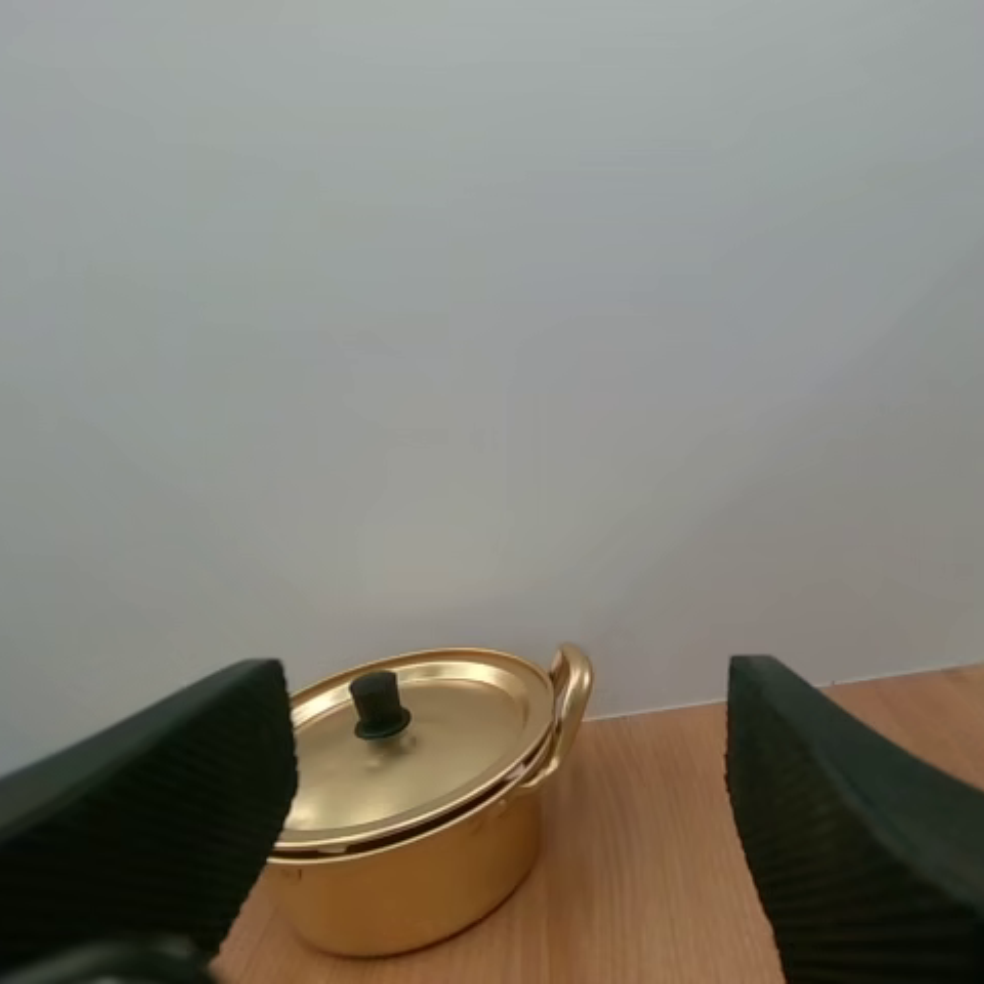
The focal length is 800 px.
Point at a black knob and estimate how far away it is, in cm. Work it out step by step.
Pixel: (382, 716)
Edges: (375, 671), (384, 736)
Size in pixels = √((384 − 375)² + (736 − 671)²) = 66 px
True size ≈ 3.1 cm
Distance from the camera = focal length × true size / size in pixels = 800 × 3.1 / 66 = 37.6 cm
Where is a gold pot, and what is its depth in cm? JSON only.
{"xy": [431, 749], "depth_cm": 36.8}
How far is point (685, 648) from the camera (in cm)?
50.4
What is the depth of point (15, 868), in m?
0.065
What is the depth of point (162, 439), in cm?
46.4
